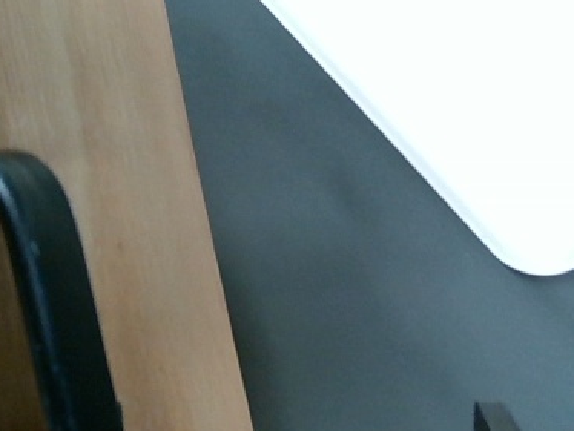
Operator: How much extra distance from the camera does the surface at [164, 339] have compared with the handle at [62, 348], in mm?
Robot: 84 mm
Operator: The surface at [143, 401] is how far from the camera, in mm?
Robot: 183 mm
Operator: Distance of the surface at [134, 112] relative to the surface at [479, 198], in mm?
Robot: 210 mm
Operator: What is the true 3D distance from the handle at [62, 348] to the surface at [143, 401], in mm?
Robot: 77 mm
Operator: the depth at the surface at [479, 198], in mm?
Robot: 337 mm
Operator: Estimate how far from the lens the surface at [134, 112] is. I need it in mm.
Robot: 208 mm
Operator: How distant is the surface at [164, 339] from the surface at [307, 14], in mm?
Robot: 245 mm
